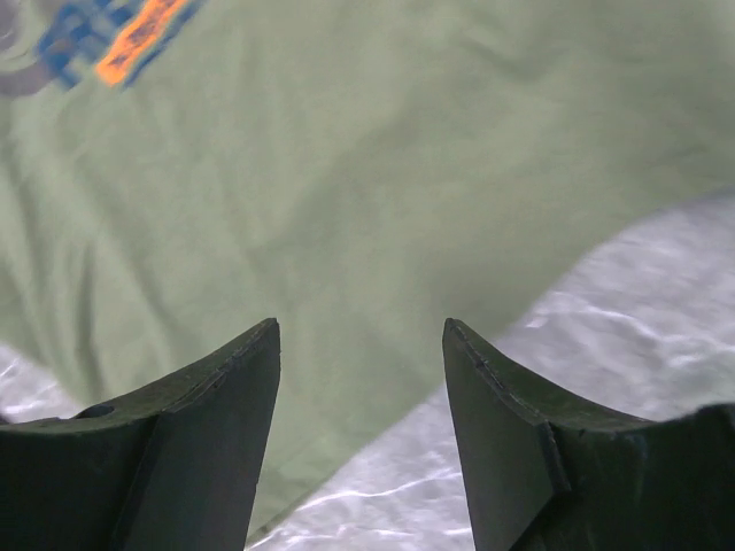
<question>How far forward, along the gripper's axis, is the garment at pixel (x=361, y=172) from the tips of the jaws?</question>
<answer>about 4.7 in</answer>
